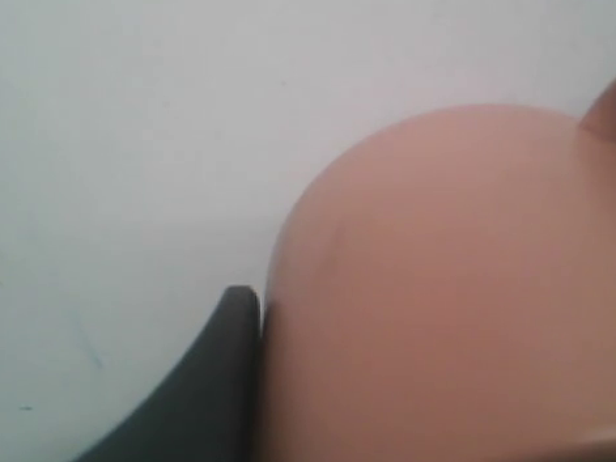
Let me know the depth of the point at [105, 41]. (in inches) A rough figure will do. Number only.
5

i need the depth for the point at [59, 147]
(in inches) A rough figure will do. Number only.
5

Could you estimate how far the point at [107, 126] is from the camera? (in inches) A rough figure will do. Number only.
5

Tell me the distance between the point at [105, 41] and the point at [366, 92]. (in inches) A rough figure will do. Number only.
2

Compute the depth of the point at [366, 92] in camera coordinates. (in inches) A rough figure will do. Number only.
5

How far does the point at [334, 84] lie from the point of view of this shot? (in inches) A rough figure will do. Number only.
5

